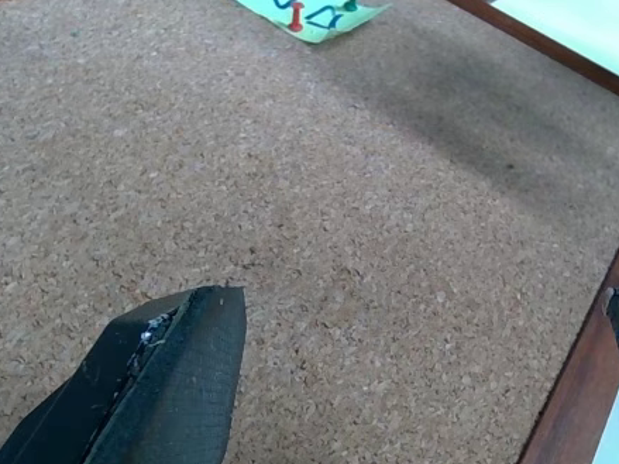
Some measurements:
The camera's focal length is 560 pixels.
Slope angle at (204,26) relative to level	0 deg
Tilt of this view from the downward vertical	43 deg
